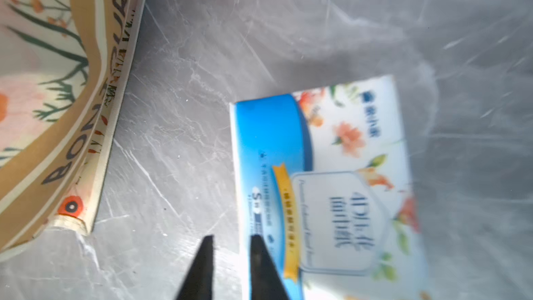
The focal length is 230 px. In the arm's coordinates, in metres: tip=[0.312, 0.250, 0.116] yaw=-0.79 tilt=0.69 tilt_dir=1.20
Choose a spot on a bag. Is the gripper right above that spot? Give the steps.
Bag: pixel (0, 66)
Spot straight below the gripper: (251, 228)
Error right in the picture ≈ -0.079 m
Error up in the picture ≈ 0.067 m
Picture right, in the arm's axes = (cos(yaw), sin(yaw)) = (cos(-0.79), sin(-0.79)) = (0.704, -0.710)
Picture up, in the arm's axes = (-sin(yaw), cos(yaw)) = (0.710, 0.704)
Move = error right · picture right + error up · picture up = -0.079 · (0.704, -0.710) + 0.067 · (0.710, 0.704) = (-0.008, 0.103) m
Target = tip + move = (0.312, 0.250) + (-0.008, 0.103) = (0.304, 0.353) m
Length of the move = √((-0.008)² + 0.103²) = 0.103 m
Lined up (within 0.02 m)? 0.103 ≥ 0.02, so no
